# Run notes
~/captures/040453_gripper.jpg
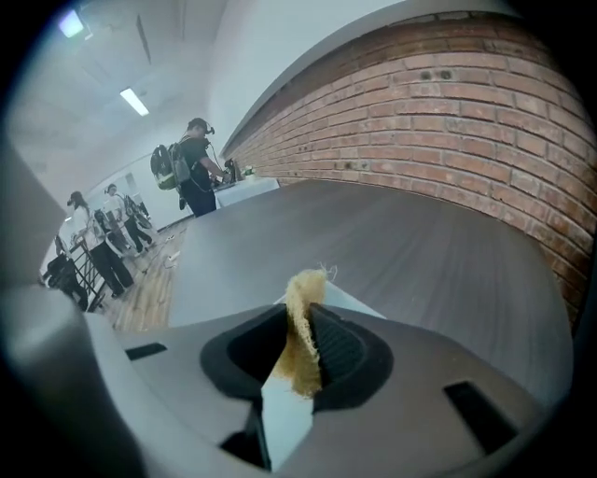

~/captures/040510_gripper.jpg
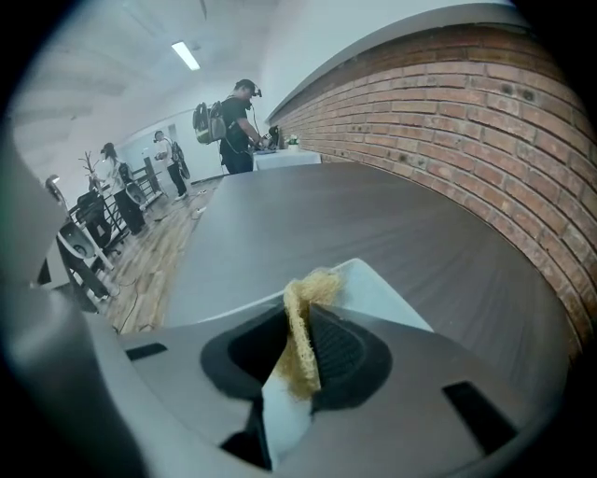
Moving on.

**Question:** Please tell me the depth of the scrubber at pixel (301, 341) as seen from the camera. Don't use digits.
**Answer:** ninety-two millimetres

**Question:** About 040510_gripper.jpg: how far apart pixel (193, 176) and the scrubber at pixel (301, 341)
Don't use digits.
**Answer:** four thousand eight hundred fifty-two millimetres

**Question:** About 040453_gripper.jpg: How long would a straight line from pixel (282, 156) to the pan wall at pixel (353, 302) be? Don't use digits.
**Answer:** one thousand two hundred thirty-six millimetres

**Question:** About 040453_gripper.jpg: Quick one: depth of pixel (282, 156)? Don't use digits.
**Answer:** one thousand one hundred four millimetres

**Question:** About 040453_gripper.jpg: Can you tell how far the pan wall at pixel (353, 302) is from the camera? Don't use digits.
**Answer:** one hundred thirty-five millimetres

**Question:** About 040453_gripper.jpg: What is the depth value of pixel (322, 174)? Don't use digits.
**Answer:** eight hundred twenty-seven millimetres

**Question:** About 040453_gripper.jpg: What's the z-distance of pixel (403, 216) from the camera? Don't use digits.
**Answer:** three hundred twenty-two millimetres

